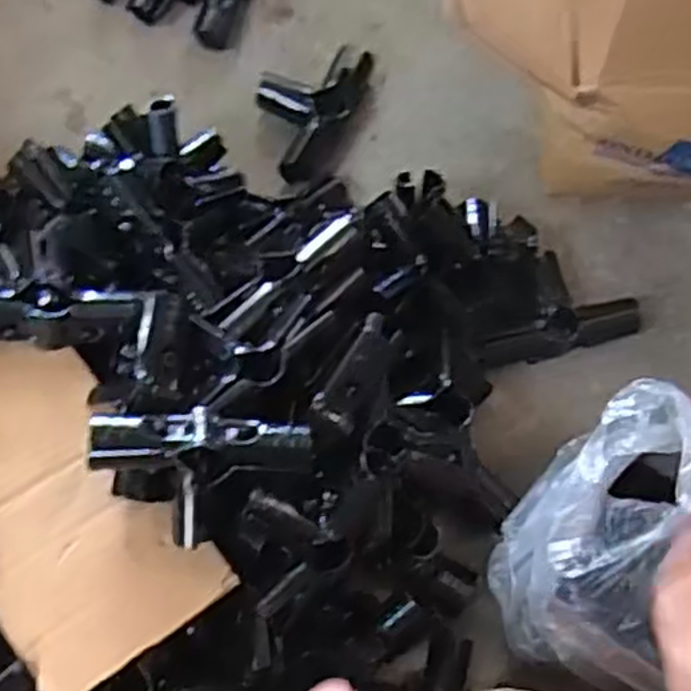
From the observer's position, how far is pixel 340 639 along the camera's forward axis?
0.583m

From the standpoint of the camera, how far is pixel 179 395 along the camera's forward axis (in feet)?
1.808

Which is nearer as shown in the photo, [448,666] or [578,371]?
[448,666]

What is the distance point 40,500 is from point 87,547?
4.6 centimetres

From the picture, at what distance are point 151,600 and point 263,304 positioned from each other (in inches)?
8.39

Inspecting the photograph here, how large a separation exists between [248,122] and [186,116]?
5.6 centimetres

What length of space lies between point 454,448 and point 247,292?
0.597 ft

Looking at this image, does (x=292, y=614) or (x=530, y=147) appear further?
(x=530, y=147)

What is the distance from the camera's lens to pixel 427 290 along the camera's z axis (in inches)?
28.33

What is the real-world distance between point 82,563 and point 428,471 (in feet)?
0.764

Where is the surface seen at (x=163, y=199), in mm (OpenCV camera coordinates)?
(-135, -105, 666)

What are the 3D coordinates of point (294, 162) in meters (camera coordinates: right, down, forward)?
(-0.046, -0.156, 0.798)

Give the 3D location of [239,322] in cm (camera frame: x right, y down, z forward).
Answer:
(-7.2, -1.4, 60.1)

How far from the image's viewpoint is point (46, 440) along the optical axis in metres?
0.568

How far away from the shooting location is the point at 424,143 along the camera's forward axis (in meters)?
0.832

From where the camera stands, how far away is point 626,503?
1.873 feet

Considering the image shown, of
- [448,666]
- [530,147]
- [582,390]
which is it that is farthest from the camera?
[530,147]

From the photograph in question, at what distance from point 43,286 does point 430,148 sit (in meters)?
0.385

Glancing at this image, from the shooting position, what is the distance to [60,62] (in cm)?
83.9

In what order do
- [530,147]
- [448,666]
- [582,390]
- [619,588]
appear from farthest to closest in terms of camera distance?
[530,147]
[582,390]
[448,666]
[619,588]

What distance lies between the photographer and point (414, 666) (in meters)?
0.639

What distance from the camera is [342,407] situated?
22.11 inches
